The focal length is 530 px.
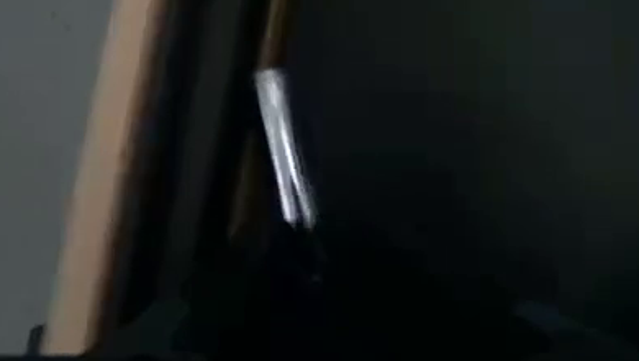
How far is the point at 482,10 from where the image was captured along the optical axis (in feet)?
0.364

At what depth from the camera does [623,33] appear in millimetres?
106

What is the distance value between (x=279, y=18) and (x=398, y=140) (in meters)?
0.035

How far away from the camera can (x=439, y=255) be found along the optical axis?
10.8 centimetres

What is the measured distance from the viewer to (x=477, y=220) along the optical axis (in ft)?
0.353

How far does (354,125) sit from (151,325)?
6.2 cm

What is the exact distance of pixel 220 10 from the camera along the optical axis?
3.94 inches

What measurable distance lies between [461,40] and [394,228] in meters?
0.041

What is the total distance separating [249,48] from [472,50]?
0.046 metres

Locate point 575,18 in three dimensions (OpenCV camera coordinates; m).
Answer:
(0.051, -0.032, 0.108)

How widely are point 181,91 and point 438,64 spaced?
5.3 cm

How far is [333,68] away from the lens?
0.113m

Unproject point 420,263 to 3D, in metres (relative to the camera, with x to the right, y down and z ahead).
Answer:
(0.016, 0.013, 0.087)

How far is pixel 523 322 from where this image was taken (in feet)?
0.224

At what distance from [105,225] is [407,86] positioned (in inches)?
2.58

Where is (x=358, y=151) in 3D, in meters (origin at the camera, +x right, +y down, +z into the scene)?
(0.008, -0.006, 0.110)

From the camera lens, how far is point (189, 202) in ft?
0.320

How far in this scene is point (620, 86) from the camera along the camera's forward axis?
0.348 ft
